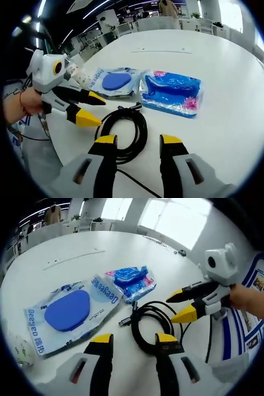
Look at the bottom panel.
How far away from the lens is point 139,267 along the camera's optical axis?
0.329 m

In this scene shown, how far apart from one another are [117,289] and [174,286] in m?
0.251

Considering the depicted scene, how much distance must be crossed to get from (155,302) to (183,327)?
10.9 cm

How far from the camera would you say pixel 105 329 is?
0.468 ft

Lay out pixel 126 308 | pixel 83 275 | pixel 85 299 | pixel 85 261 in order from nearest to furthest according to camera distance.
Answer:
pixel 85 299
pixel 126 308
pixel 83 275
pixel 85 261

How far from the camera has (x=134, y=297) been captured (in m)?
0.206

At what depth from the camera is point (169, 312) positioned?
224mm

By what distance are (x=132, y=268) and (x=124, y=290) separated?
101 millimetres

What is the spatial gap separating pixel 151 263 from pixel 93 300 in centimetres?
33.8

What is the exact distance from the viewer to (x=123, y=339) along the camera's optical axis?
141mm

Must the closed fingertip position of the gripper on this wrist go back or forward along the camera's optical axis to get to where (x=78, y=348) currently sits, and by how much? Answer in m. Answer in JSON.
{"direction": "back", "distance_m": 0.022}

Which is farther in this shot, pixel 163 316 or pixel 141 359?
pixel 163 316

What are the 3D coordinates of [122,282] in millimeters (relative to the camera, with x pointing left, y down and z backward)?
(29, -32, -199)

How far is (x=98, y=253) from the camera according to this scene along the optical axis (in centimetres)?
31.6

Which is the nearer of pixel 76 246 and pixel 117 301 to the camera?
pixel 117 301

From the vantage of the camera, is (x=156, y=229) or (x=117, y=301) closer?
(x=117, y=301)

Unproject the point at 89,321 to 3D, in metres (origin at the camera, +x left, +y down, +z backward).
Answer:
(0.079, 0.043, -0.133)

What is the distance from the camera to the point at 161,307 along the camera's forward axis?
0.227 m

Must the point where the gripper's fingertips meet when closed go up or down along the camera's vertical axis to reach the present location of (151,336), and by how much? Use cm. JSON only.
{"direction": "down", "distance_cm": 3.1}

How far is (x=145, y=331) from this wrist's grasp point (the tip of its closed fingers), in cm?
5.3

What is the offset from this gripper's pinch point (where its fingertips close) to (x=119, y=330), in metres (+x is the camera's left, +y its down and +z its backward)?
(0.025, 0.013, -0.027)

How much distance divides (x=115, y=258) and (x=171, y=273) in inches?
11.10

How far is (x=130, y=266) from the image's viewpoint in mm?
313

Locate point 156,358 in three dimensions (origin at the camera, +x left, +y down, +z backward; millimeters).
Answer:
(-42, 119, -131)

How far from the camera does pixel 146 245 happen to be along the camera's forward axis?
0.682m

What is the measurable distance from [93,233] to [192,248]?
6.878 feet

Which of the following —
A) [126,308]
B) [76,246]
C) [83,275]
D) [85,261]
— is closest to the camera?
[126,308]
